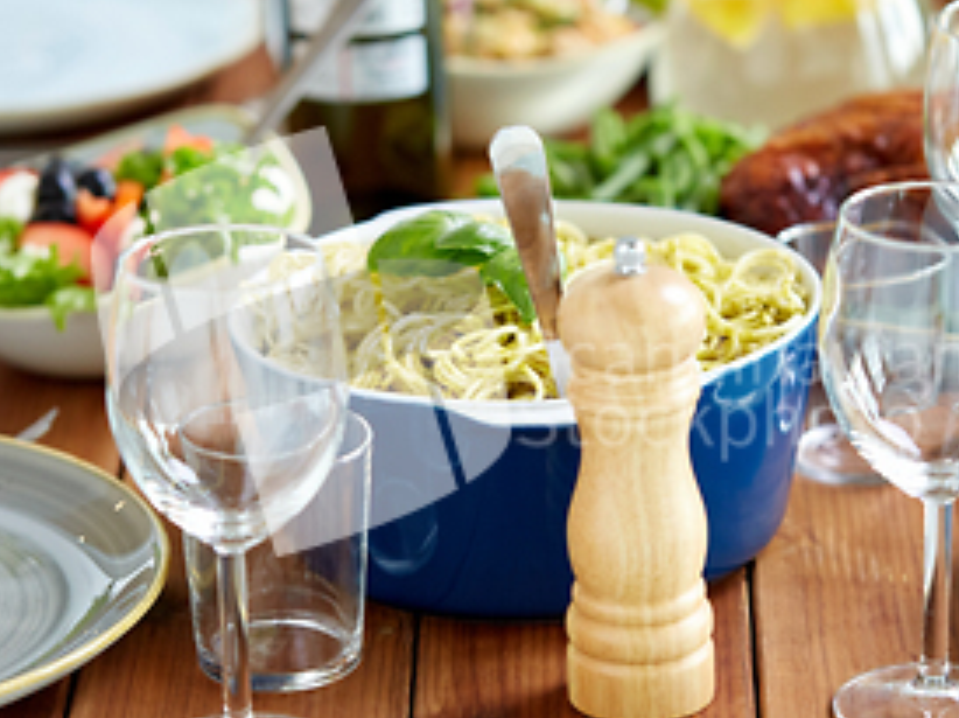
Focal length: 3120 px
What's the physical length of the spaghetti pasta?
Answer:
17.0 centimetres
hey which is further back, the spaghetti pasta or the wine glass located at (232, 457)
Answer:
the spaghetti pasta
